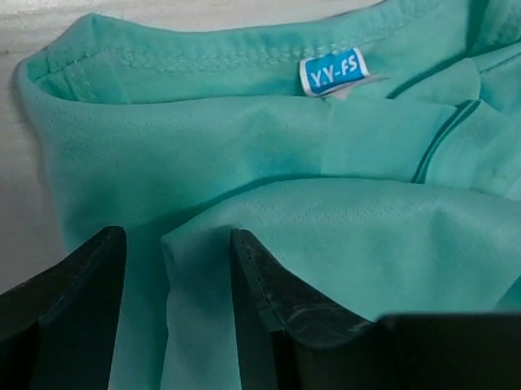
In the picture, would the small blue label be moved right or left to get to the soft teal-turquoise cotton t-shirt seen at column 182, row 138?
Left
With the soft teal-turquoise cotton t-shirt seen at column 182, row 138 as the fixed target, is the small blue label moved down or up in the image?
Down
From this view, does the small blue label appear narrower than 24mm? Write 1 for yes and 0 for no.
1
